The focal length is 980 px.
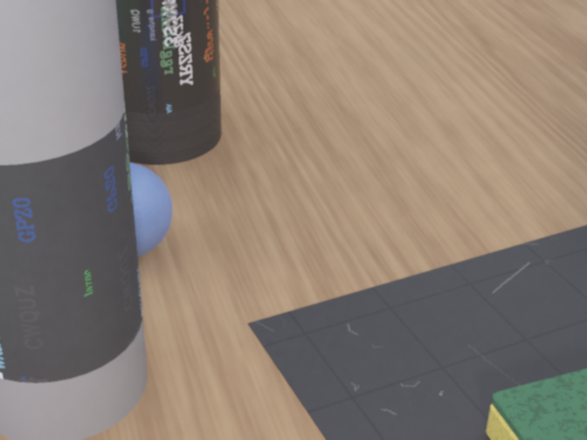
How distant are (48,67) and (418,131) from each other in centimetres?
40.5

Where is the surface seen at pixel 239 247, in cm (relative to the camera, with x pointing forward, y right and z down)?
(60.0, -3.3, 1.7)

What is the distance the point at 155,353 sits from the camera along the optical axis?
0.52 metres

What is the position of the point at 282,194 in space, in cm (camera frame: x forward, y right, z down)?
(65.0, -0.7, -1.7)

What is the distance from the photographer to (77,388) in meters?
0.45

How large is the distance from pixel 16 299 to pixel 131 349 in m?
0.07

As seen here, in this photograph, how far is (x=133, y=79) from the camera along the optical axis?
0.64 m

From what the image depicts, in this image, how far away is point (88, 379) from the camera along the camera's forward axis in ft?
1.48

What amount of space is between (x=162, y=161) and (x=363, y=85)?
194 mm

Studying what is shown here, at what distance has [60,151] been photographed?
1.255 feet

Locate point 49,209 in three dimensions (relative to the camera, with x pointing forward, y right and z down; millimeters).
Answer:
(393, -98, -4)

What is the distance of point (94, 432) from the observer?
1.540 feet

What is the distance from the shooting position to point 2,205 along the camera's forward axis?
15.26 inches

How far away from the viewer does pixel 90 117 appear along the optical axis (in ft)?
1.27

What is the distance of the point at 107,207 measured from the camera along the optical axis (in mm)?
414

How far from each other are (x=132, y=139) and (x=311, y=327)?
0.691 feet

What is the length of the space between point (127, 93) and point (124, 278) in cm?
23.6
